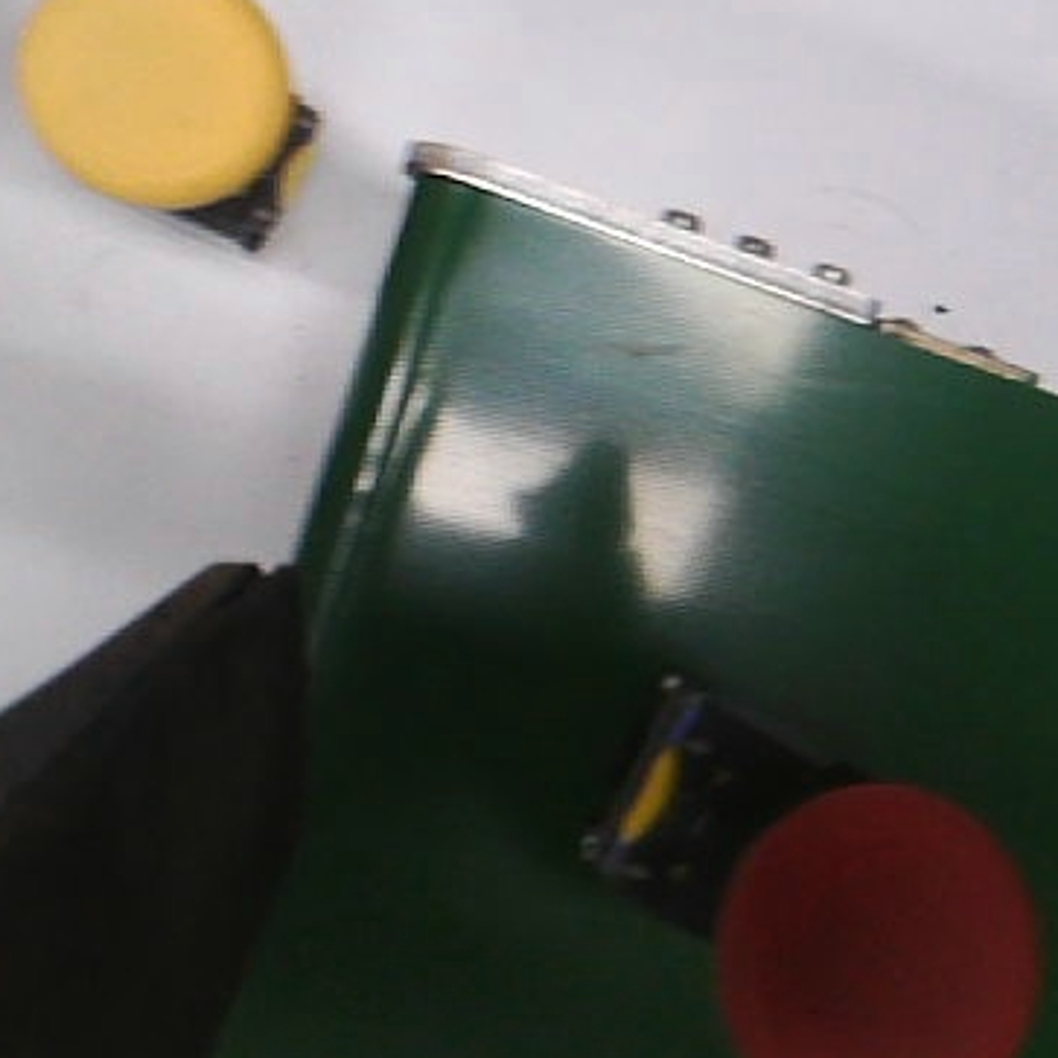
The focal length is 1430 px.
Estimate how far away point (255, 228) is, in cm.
25.2
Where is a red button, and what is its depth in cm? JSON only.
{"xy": [878, 954], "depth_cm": 18.3}
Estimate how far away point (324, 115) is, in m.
0.29
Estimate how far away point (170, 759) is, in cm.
9.3
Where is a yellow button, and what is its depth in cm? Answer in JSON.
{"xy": [155, 65], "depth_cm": 21.3}
